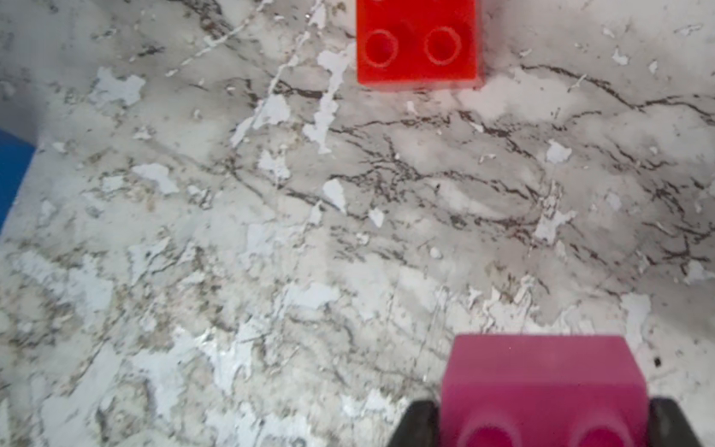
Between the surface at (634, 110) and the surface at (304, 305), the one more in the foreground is the surface at (634, 110).
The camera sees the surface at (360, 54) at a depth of 15 cm.
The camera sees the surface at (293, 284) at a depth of 18 cm.
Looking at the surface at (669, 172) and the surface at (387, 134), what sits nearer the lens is the surface at (669, 172).
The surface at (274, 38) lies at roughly 18 cm from the camera.
